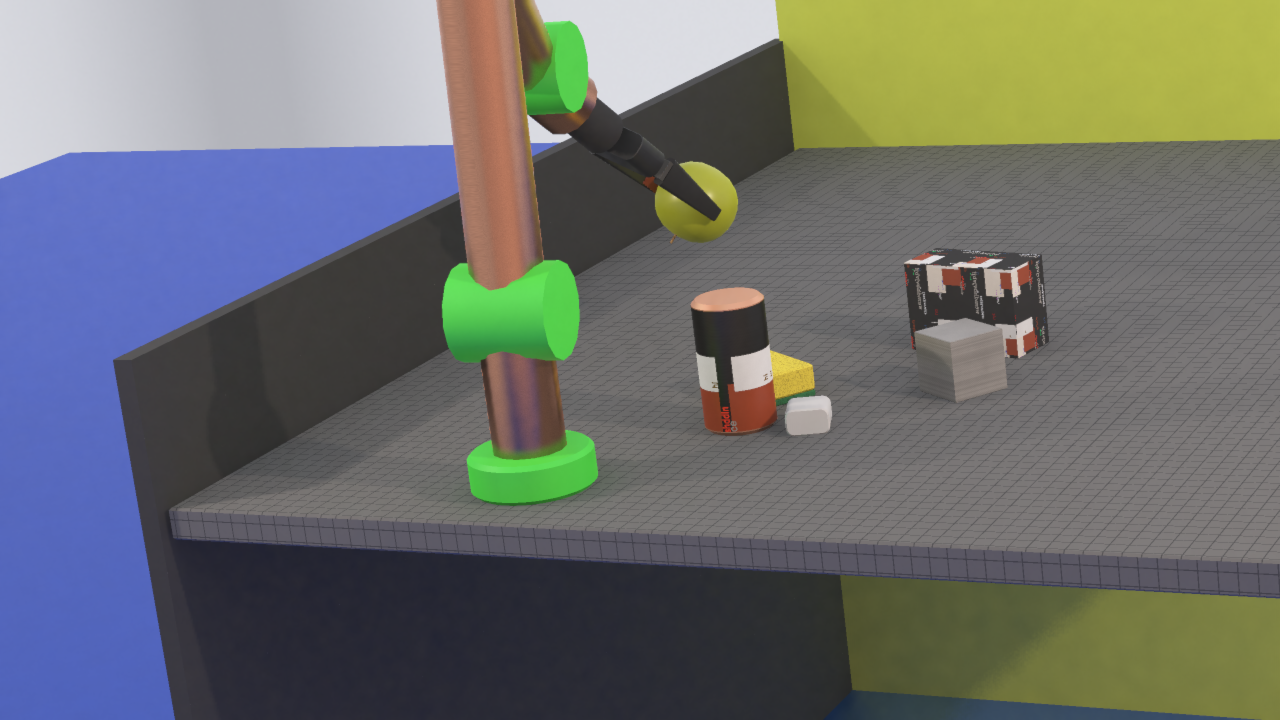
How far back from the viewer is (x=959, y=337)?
2.67 m

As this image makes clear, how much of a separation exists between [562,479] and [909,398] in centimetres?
36.3

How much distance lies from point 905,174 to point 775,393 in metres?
0.95

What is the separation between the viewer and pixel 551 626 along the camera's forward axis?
10.792 feet

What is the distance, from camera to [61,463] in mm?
5604

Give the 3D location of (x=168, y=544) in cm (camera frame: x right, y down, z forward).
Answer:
(-42.3, 16.6, 265.5)

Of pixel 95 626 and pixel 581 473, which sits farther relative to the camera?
pixel 95 626

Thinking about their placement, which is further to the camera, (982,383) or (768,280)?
(768,280)

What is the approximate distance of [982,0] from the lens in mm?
3675

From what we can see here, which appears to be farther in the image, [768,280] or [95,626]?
[95,626]

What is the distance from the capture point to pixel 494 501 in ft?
8.32

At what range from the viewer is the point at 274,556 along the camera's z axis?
9.201 ft

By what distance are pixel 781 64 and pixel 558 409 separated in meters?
1.35

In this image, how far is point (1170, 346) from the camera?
108.71 inches

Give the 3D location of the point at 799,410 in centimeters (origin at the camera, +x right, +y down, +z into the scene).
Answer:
(14.1, 4.5, 262.2)

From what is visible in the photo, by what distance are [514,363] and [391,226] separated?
531 mm

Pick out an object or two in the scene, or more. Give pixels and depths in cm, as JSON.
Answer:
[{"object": "block", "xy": [961, 360], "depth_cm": 266.3}, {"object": "can", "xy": [734, 361], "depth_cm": 262.9}]

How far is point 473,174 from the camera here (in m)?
2.48
